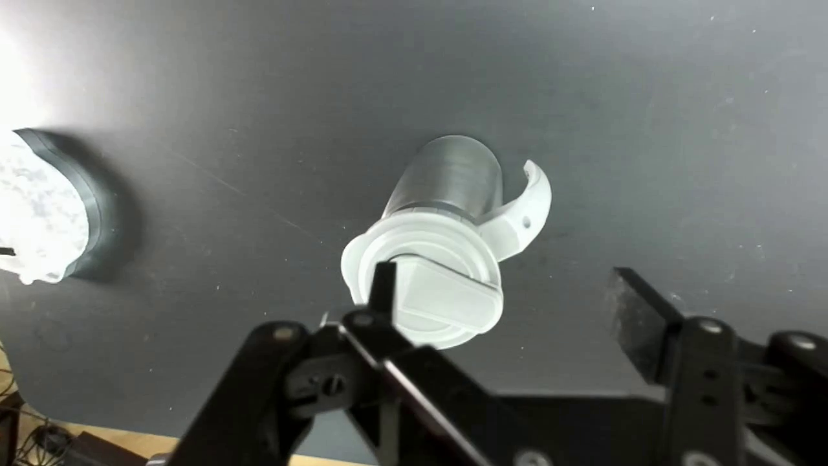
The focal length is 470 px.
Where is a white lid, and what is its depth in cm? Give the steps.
Pixel: (449, 295)
Edge pixels: (392, 215), (457, 345)
Size in the image = sqrt((457 - 392)**2 + (345 - 215)**2) = 145 px
Actual size ~ 7.9 cm
Distance from the camera = focal length * actual size / size in the image = 470 * 7.9 / 145 = 25.6 cm
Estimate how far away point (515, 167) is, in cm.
47.3
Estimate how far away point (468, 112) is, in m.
0.46
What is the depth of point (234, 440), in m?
0.08
